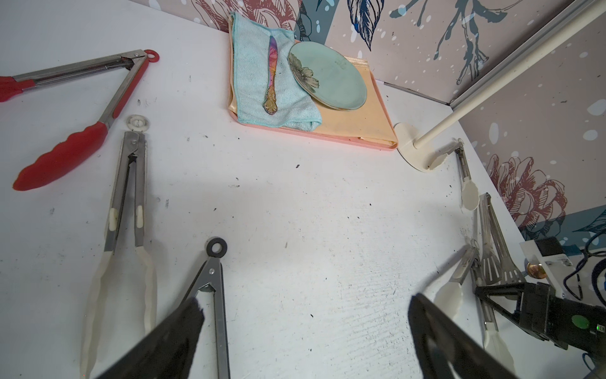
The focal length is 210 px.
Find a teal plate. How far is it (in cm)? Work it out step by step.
Pixel: (327, 75)
Edges: (293, 45), (361, 106)
Span in pixels = √((361 − 293)² + (106 − 45)²) = 91 px
Real span ≈ 19.7 cm
Distance = focal length × real span / span in pixels = 210 × 19.7 / 91 = 45.5 cm
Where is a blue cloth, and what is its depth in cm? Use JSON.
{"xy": [297, 115], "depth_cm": 36.6}
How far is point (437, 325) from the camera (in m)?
0.075
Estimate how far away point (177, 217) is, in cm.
25.9
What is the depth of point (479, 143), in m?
0.736
